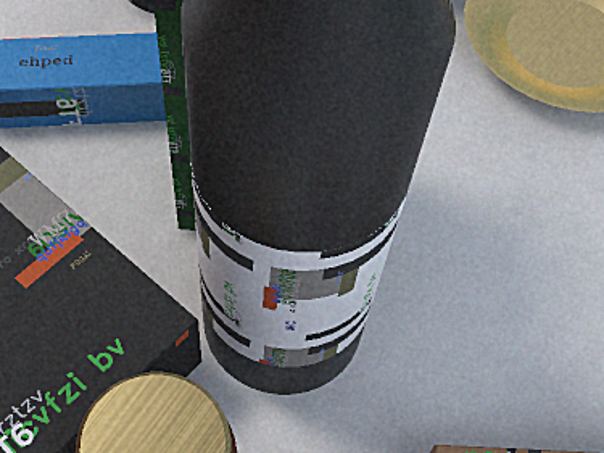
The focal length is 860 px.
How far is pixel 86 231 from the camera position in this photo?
1.416 feet

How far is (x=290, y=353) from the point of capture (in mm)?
404

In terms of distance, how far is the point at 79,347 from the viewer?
15.72 inches

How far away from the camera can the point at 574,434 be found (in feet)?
1.489

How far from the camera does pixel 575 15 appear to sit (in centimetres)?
60.3
